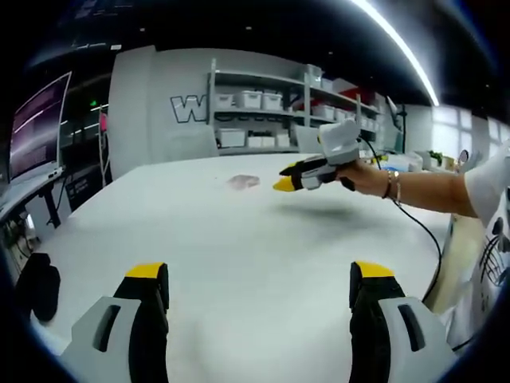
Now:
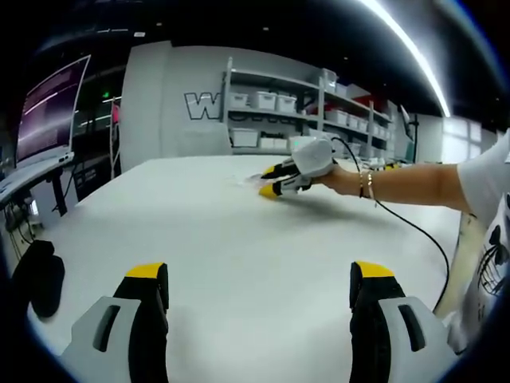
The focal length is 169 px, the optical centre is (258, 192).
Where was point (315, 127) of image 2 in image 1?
[303, 123]
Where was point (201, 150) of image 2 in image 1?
[188, 153]
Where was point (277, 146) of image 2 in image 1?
[265, 144]
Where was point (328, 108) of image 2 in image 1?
[315, 104]
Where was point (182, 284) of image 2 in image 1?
hidden
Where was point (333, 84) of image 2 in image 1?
[319, 79]
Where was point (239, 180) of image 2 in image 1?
[221, 182]
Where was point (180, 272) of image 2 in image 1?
hidden
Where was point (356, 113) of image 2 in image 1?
[343, 107]
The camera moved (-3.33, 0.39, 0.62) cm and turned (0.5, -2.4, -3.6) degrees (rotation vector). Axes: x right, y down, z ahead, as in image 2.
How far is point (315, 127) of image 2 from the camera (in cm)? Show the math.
In image 1: (303, 123)
Lens distortion: too large to triangulate
Depth: about 243.5 cm
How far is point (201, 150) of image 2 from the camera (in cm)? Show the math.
In image 1: (188, 153)
Lens distortion: too large to triangulate
Depth: about 135.8 cm
